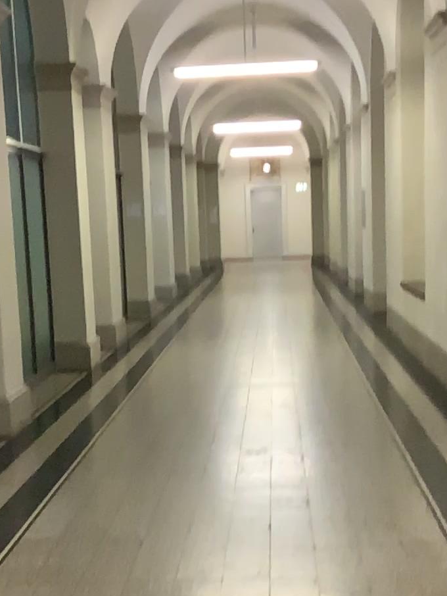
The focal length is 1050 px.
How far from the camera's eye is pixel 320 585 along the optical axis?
4.18 m

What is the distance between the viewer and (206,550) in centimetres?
462

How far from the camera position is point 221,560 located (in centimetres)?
449

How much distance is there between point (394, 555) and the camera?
4.49 meters
